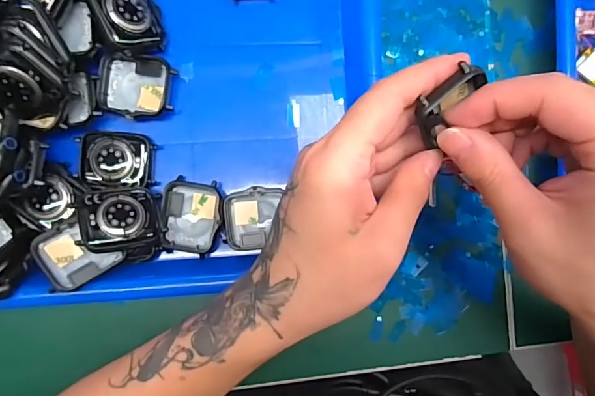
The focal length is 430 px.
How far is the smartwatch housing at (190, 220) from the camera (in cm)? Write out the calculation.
Opposite edges: (181, 176), (181, 251)
True size ≈ 4.8 cm
Apparent size = 251 - 176 = 75 px
Depth = focal length * true size / apparent size = 430 * 4.8 / 75 = 27.5 cm
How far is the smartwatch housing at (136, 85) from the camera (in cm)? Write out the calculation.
Opposite edges: (96, 85), (170, 85)
True size ≈ 4.6 cm
Apparent size = 170 - 96 = 74 px
Depth = focal length * true size / apparent size = 430 * 4.6 / 74 = 26.7 cm
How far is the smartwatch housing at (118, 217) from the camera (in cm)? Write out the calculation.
Opposite edges: (77, 218), (159, 218)
True size ≈ 4.9 cm
Apparent size = 159 - 77 = 82 px
Depth = focal length * true size / apparent size = 430 * 4.9 / 82 = 25.7 cm
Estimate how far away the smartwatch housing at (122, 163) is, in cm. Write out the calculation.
Opposite edges: (80, 159), (153, 159)
True size ≈ 4.5 cm
Apparent size = 153 - 80 = 73 px
Depth = focal length * true size / apparent size = 430 * 4.5 / 73 = 26.5 cm
